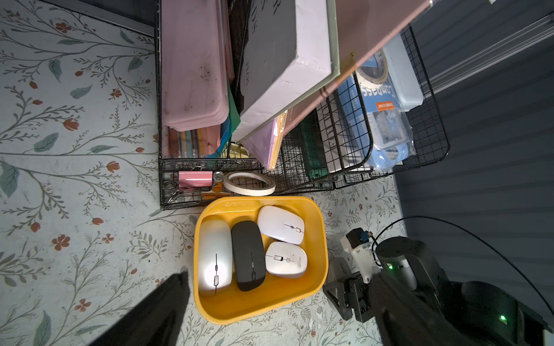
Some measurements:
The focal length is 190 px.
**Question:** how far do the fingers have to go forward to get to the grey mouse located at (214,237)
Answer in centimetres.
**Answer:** 17.3 cm.

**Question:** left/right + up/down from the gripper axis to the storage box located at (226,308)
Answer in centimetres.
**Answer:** 7.5 cm left; 21.4 cm down.

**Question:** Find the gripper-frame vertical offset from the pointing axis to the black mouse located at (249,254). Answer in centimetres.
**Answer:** 18.2 cm down.

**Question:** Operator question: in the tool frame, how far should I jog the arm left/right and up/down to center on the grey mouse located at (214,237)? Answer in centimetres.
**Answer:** 9.9 cm left; 14.0 cm down.

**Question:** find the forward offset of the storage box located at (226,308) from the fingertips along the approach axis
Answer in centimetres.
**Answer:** 11.2 cm.

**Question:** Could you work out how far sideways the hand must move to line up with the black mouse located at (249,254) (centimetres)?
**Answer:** 4.6 cm left.

